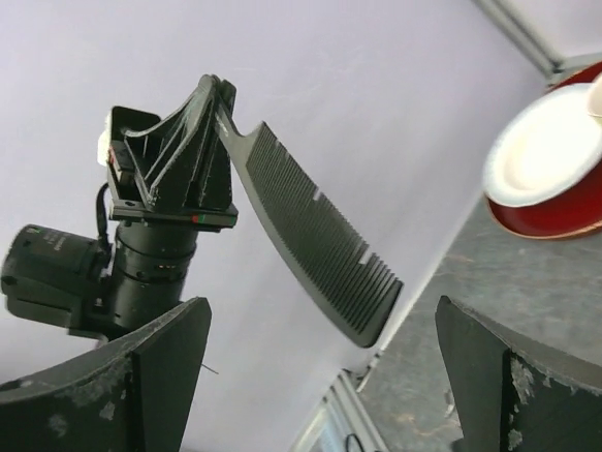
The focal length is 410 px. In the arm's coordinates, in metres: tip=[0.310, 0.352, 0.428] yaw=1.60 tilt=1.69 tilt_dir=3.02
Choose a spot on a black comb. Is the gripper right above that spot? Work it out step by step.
Black comb: pixel (354, 289)
Spot straight below the gripper: (323, 305)
Offset right in the image ≈ 0.015 m
Offset up in the image ≈ -0.002 m
Image right, in the arm's axes = (cos(yaw), sin(yaw)) = (cos(1.60), sin(1.60)) = (-0.029, 1.000)
Image up, in the arm's axes = (-sin(yaw), cos(yaw)) = (-1.000, -0.029)
Move = offset right × image right + offset up × image up = 0.015 × (-0.029, 1.000) + (-0.002) × (-1.000, -0.029) = (0.002, 0.015) m
Goal = tip + move = (0.310, 0.352) + (0.002, 0.015) = (0.312, 0.367) m
Distance to move = √(0.002² + 0.015²) = 0.015 m
Lined up (within 0.02 m)? 0.015 < 0.02, so yes
